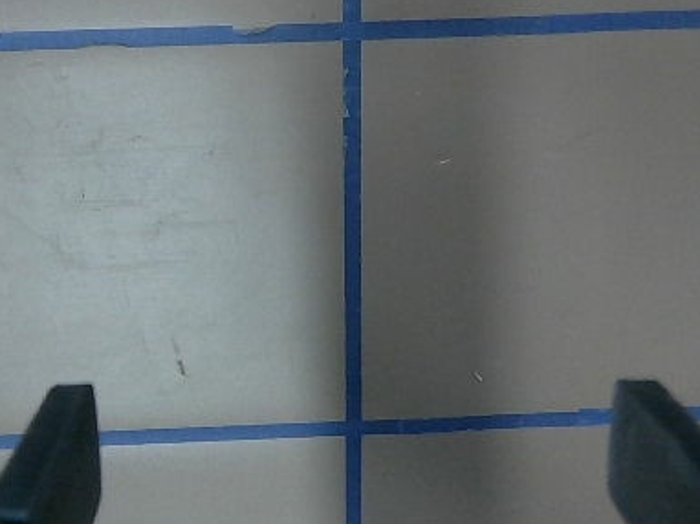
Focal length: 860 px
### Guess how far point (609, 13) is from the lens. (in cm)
46.0 cm.

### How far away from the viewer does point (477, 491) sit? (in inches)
21.8 in.

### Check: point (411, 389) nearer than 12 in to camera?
No.

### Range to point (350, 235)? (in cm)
49.0 cm.

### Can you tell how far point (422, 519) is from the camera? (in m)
0.558 m.

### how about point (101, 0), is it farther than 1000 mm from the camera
No.

